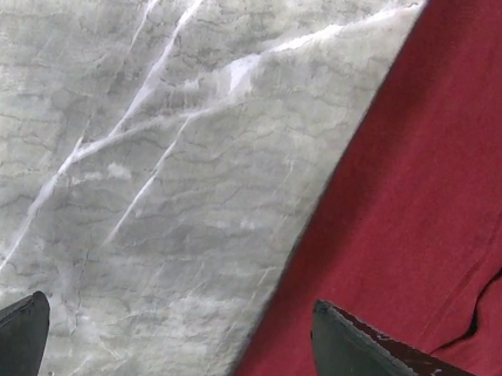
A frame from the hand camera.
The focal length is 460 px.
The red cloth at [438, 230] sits 0.145 m from the gripper's fingertips.
